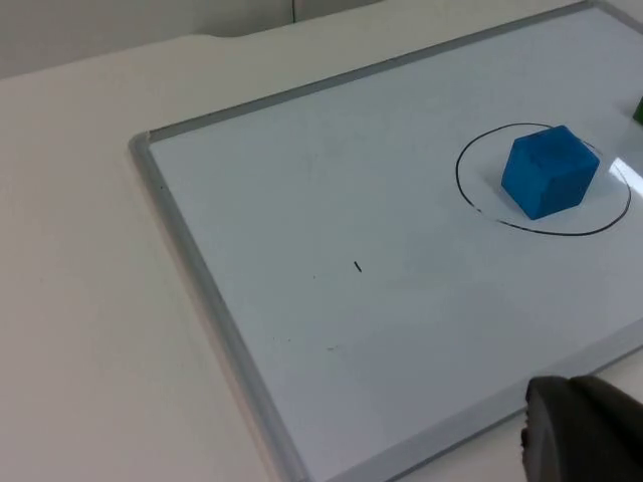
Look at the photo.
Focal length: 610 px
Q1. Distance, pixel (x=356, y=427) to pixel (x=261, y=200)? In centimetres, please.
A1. Around 22.4cm

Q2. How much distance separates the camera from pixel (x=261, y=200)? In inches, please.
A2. Around 21.2in

